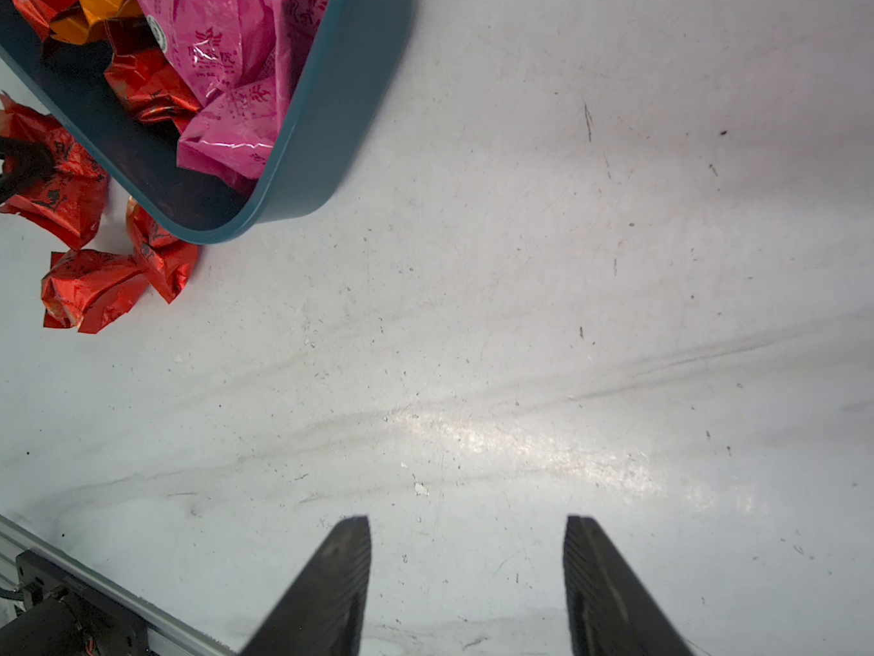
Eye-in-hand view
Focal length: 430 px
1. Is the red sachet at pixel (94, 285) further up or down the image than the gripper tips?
up
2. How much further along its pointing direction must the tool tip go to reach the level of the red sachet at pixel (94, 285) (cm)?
18.1 cm
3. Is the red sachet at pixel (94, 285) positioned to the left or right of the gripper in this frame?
left
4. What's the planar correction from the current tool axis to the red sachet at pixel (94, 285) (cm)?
23.8 cm left / 2.8 cm down
